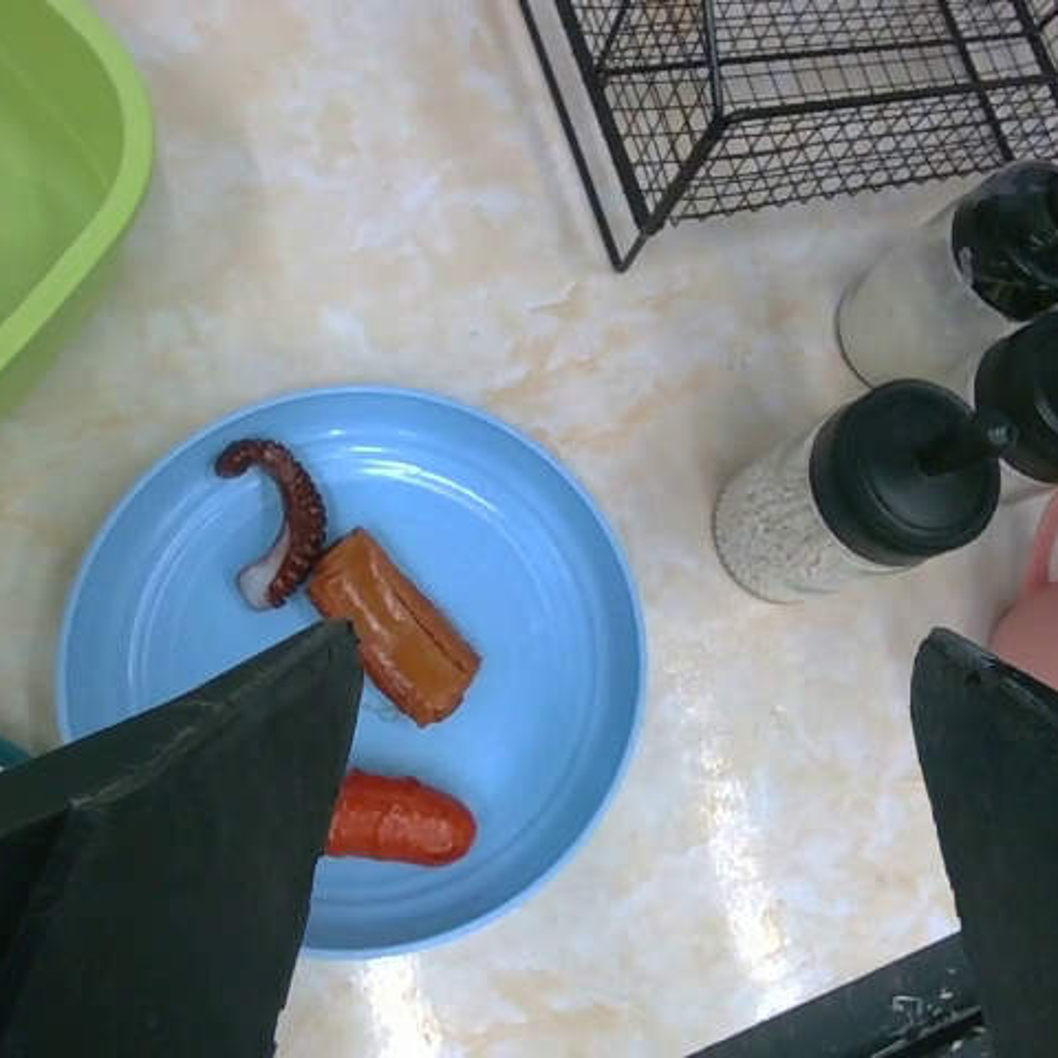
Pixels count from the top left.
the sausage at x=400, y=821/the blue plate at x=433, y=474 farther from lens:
blue plate
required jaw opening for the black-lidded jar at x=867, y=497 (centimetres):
5.8
